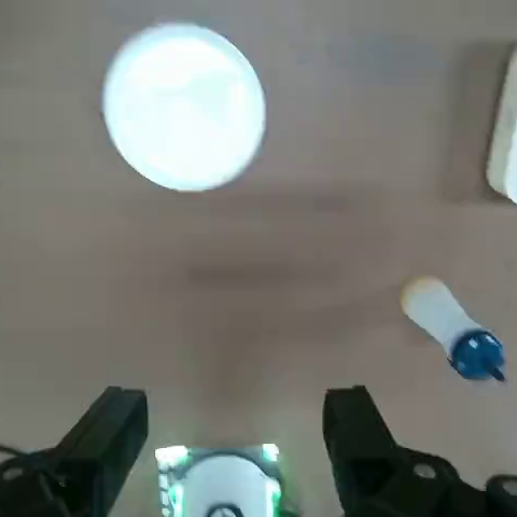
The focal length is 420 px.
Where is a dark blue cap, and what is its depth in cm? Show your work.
Position in the image: (478, 360)
Endpoints: (451, 354), (503, 354)
Span in the image = 503 − 451 = 52 px
True span ≈ 5.6 cm
Depth = focal length × true span / span in the image = 420 × 5.6 / 52 = 45.2 cm
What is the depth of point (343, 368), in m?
0.654
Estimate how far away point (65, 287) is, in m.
0.575
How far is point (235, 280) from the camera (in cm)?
58.9
